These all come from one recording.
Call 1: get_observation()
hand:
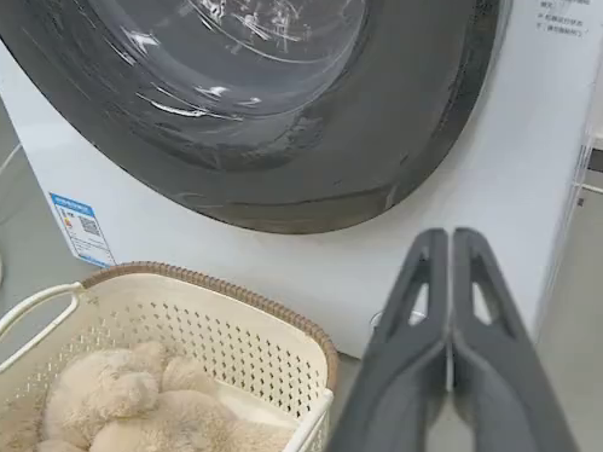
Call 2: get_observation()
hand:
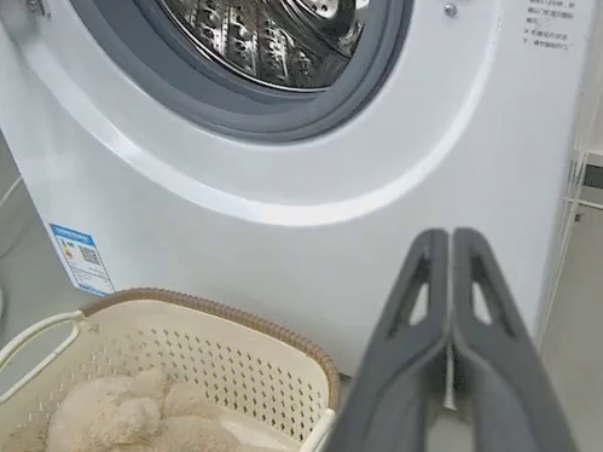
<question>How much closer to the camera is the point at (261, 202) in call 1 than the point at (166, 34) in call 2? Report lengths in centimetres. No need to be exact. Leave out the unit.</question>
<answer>10</answer>
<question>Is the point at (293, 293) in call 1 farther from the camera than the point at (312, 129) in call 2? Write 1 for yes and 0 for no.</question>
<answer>1</answer>
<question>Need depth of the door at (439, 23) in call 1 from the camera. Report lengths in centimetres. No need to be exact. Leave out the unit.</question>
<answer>34</answer>
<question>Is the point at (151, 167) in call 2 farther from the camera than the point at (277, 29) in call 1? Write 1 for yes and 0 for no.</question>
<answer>1</answer>
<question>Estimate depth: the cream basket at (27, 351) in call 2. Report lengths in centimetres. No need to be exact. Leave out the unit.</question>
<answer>63</answer>
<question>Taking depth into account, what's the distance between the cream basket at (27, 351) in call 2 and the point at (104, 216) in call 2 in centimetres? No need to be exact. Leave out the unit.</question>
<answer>17</answer>
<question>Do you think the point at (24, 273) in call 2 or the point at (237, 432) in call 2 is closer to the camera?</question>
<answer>point at (237, 432) in call 2</answer>
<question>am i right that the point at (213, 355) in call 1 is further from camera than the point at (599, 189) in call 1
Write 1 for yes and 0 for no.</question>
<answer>0</answer>
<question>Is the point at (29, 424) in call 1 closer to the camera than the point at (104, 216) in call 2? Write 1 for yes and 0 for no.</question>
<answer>1</answer>
